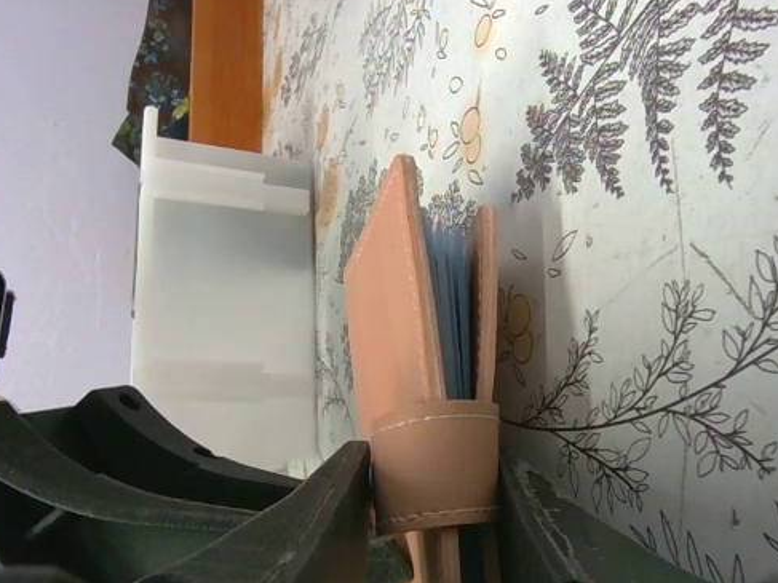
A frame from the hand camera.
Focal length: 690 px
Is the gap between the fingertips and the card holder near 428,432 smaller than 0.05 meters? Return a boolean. true
